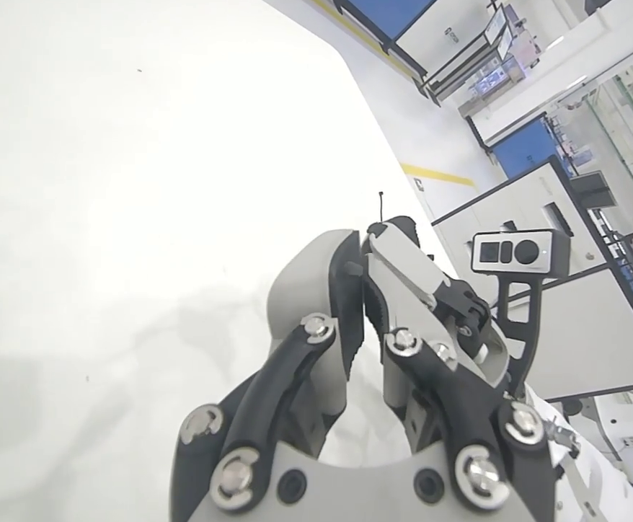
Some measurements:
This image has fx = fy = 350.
| nearest pick (the surface at (198, 135), the surface at (343, 86)) | the surface at (198, 135) |
| nearest pick (the surface at (393, 32), the surface at (290, 52)) | the surface at (290, 52) |
| nearest pick (the surface at (549, 99), the surface at (143, 77)) | the surface at (143, 77) |
| distance the surface at (290, 52) to the surface at (343, 86) | 0.12 m |
| true distance the surface at (393, 32) to the surface at (198, 135) | 3.10 m |
| dist the surface at (143, 77) to the surface at (549, 99) | 4.27 m |
